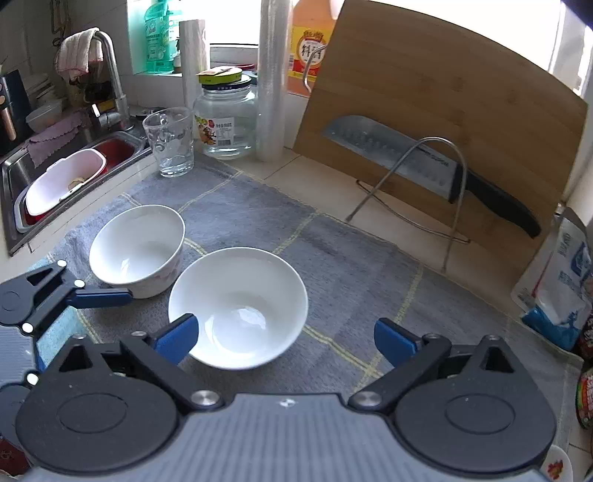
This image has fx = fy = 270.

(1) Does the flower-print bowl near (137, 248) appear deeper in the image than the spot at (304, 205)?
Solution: no
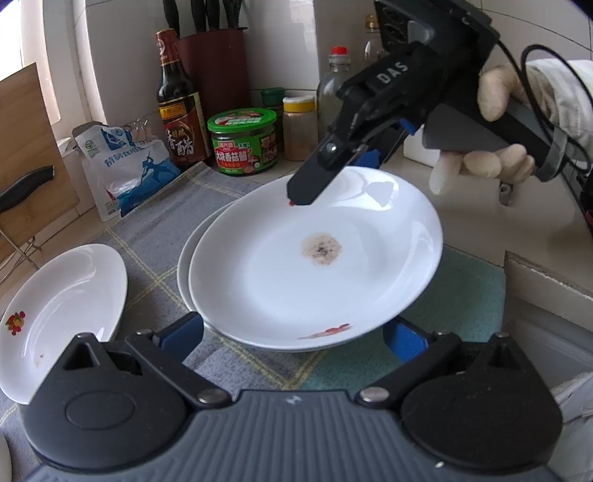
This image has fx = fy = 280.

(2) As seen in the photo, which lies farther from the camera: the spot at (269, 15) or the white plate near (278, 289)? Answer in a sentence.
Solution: The more distant is the spot at (269, 15).
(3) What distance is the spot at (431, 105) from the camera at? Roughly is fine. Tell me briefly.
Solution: About 15 cm.
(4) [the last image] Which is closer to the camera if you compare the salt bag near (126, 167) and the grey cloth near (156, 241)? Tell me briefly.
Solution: Looks like the grey cloth.
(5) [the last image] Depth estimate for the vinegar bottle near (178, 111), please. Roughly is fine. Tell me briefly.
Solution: Close to 35 cm.
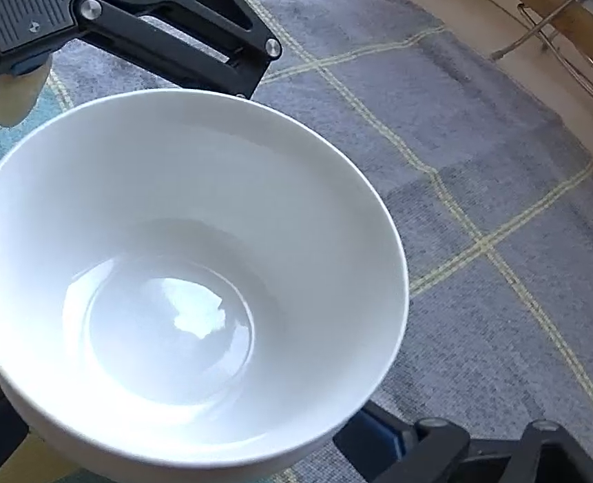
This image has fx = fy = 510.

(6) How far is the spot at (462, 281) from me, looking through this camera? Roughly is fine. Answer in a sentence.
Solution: I'd say 24 cm.
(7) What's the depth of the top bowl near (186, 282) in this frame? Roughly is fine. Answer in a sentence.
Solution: Its depth is about 14 cm.
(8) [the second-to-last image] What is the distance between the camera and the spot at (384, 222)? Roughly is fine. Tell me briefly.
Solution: 19 cm, roughly.
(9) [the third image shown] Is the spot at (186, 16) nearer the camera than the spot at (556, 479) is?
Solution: no
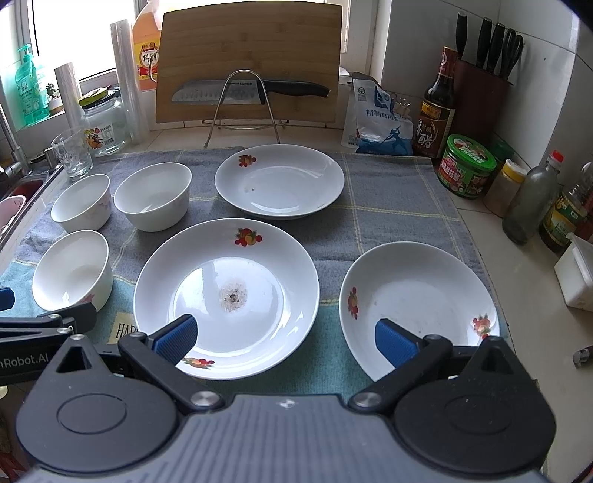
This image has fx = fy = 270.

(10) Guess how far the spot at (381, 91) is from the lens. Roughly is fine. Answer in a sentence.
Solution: That's 44 cm.
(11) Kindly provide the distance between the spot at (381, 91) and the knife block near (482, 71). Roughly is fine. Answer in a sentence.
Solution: The distance is about 22 cm.
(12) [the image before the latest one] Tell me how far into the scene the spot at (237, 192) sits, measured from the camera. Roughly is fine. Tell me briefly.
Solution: 14 cm, roughly.
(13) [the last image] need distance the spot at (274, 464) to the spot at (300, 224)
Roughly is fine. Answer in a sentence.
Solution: I get 33 cm.
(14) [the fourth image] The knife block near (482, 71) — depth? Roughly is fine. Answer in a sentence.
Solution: The depth is 33 cm.
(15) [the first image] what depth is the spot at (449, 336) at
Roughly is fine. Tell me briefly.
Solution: Roughly 25 cm from the viewpoint.
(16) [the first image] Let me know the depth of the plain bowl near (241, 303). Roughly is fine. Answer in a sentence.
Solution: I'd estimate 26 cm.
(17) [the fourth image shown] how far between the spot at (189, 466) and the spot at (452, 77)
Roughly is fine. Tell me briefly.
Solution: About 58 cm apart.
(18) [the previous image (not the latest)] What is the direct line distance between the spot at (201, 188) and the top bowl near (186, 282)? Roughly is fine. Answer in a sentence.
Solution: The distance is about 3 cm.
